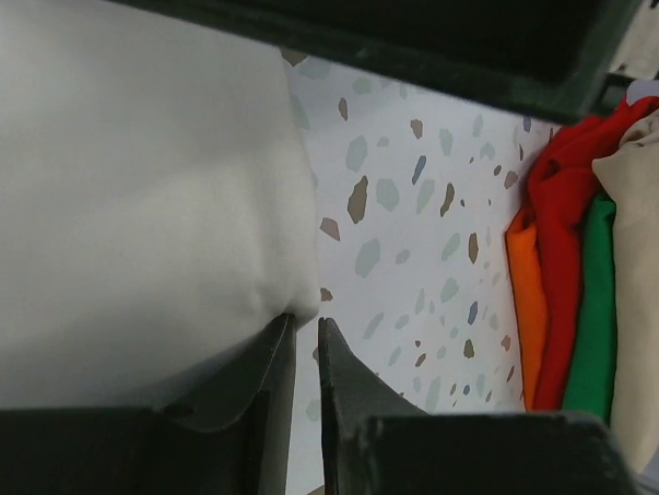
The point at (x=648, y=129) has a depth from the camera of thirty-one centimetres.
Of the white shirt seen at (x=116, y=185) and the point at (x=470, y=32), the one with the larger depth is the white shirt seen at (x=116, y=185).
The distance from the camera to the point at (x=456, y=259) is twenty-five centimetres.
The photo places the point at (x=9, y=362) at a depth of ten centimetres.
